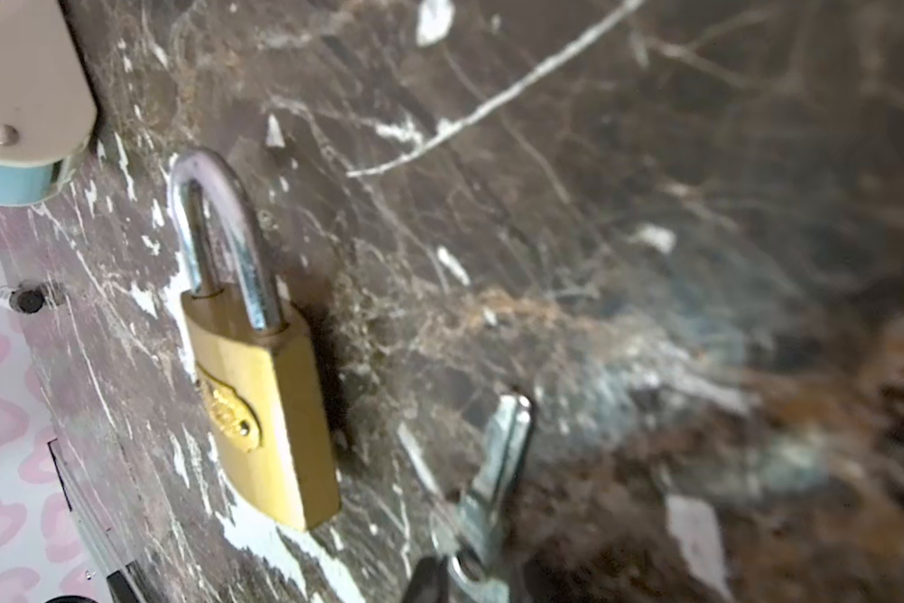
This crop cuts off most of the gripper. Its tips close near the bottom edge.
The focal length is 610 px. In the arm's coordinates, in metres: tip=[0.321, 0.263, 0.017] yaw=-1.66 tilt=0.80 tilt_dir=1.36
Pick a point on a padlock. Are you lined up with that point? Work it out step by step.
Padlock: pixel (250, 341)
Going straight down, the gripper lands at: (497, 567)
Offset right in the picture ≈ -0.052 m
Offset up in the picture ≈ 0.022 m
Picture right, in the arm's axes = (cos(yaw), sin(yaw)) = (cos(-1.66), sin(-1.66)) = (-0.089, -0.996)
Picture up, in the arm's axes = (-sin(yaw), cos(yaw)) = (0.996, -0.089)
Move = offset right * picture right + offset up * picture up = -0.052 * (-0.089, -0.996) + 0.022 * (0.996, -0.089) = (0.027, 0.050) m
Target = tip + move = (0.321, 0.263) + (0.027, 0.050) = (0.348, 0.313) m
Length of the move = sqrt(0.027^2 + 0.050^2) = 0.057 m
Lined up (within 0.02 m)? 0.057 >= 0.02, so no
